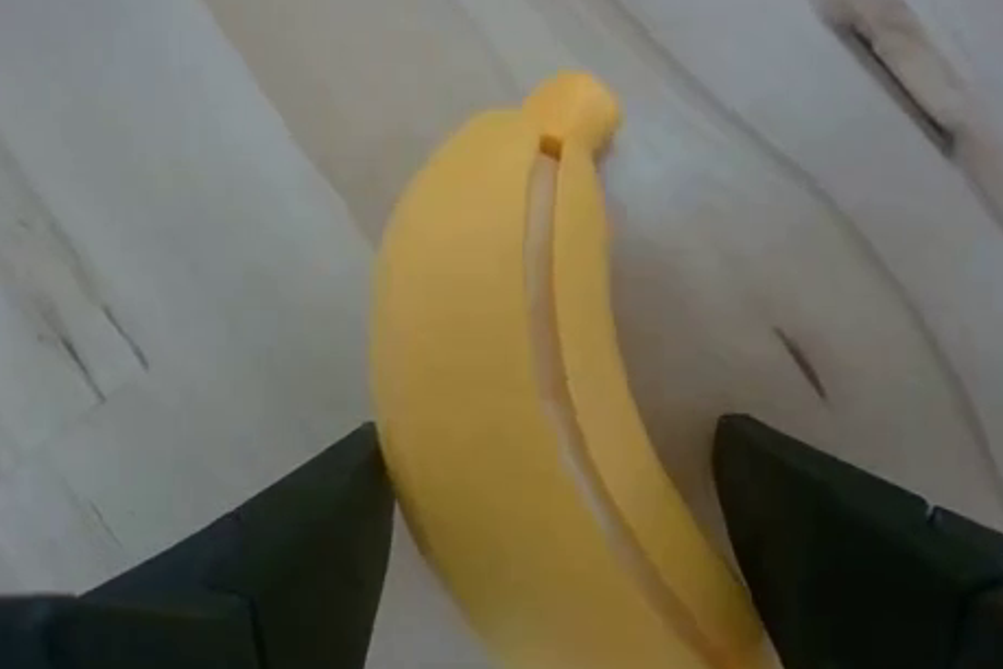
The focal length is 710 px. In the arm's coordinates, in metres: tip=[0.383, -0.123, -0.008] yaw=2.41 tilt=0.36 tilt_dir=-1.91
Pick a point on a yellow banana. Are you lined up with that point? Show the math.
Yellow banana: pixel (510, 407)
Spot straight below the gripper: (558, 444)
Offset right in the image ≈ -0.005 m
Offset up in the image ≈ 0.009 m
Image right, in the arm's axes = (cos(yaw), sin(yaw)) = (cos(2.41), sin(2.41)) = (-0.744, 0.668)
Image up, in the arm's axes = (-sin(yaw), cos(yaw)) = (-0.668, -0.744)
Move = offset right × image right + offset up × image up = -0.005 × (-0.744, 0.668) + 0.009 × (-0.668, -0.744) = (-0.002, -0.010) m
Target = tip + move = (0.383, -0.123) + (-0.002, -0.010) = (0.381, -0.133) m
Length of the move = √((-0.002)² + (-0.010)²) = 0.010 m
Lined up (within 0.02 m)? 0.010 < 0.02, so yes
